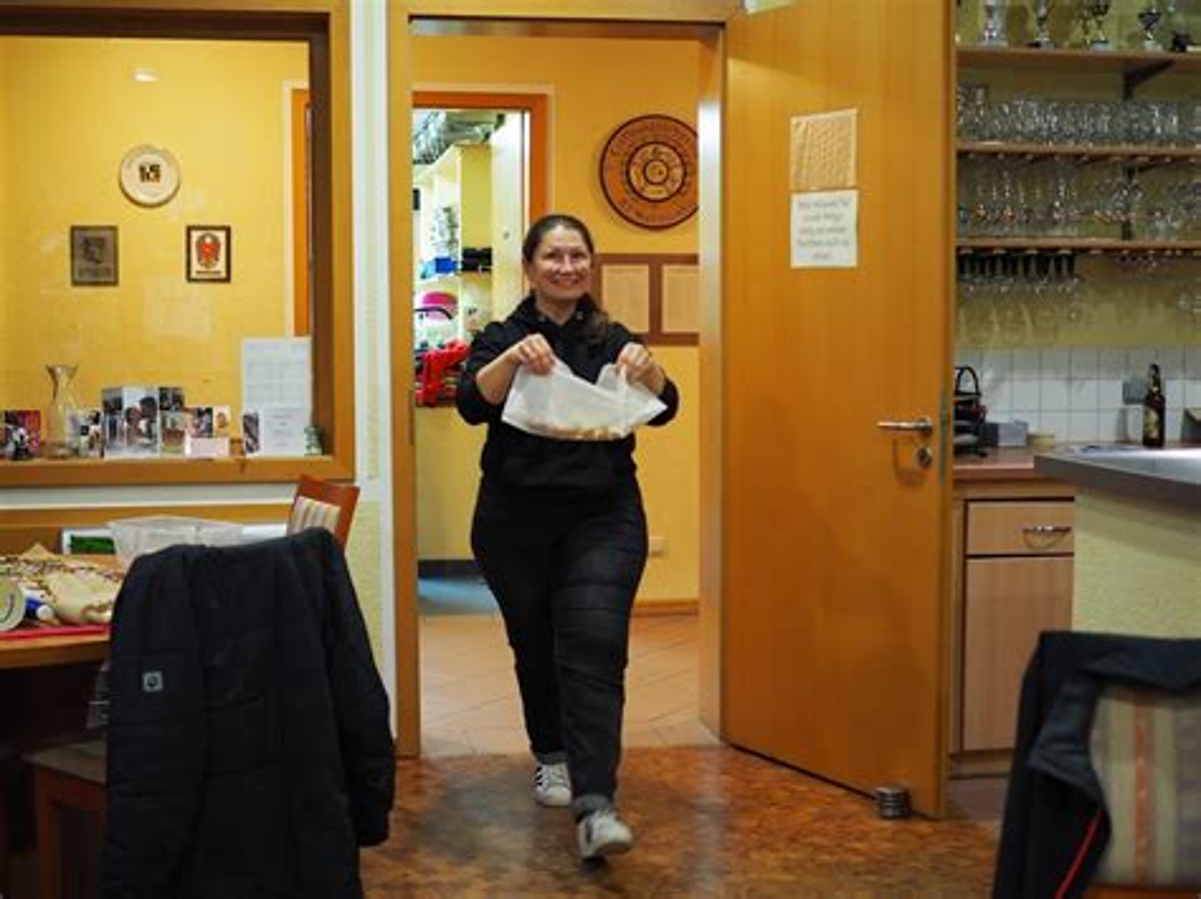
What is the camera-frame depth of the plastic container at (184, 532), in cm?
285.0
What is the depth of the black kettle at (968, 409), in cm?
427.3
